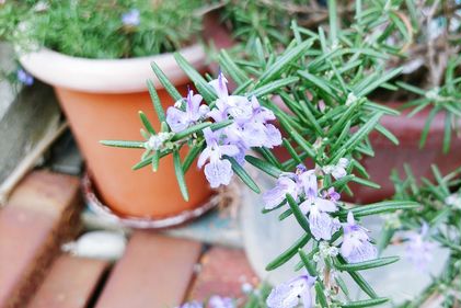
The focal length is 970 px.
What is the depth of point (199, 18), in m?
0.43
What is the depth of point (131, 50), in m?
0.44
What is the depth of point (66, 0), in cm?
41.8
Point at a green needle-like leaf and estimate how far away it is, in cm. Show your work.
Location: (380, 207)
Edge pixels: (337, 214), (419, 204)
Size in the image = sqrt((419 - 337)^2 + (214 - 204)^2) = 83 px
Physical size: about 2.6 cm
Depth = focal length * physical size / size in the image = 970 * 2.6 / 83 = 30.4 cm
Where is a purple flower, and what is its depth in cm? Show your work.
Location: (318, 208)
Edge pixels: (306, 171), (329, 239)
Size in the image = sqrt((329 - 306)^2 + (239 - 171)^2) = 72 px
Physical size: about 2.1 cm
Depth = focal length * physical size / size in the image = 970 * 2.1 / 72 = 28.3 cm
